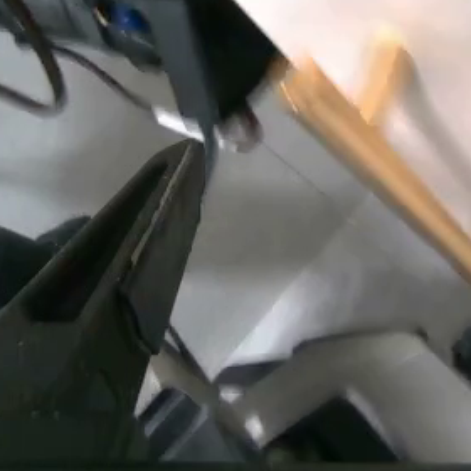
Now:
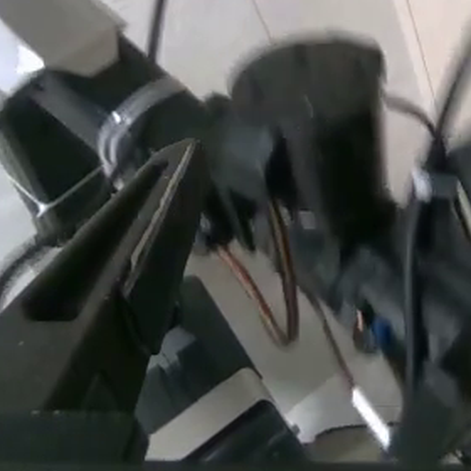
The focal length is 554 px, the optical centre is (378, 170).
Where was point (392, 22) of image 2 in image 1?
out of view
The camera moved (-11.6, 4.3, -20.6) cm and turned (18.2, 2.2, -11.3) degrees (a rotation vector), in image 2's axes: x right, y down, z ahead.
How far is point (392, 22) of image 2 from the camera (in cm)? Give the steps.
Same point in image 1: out of view, so can't triangulate
Depth by eye ≈ 86.3 cm
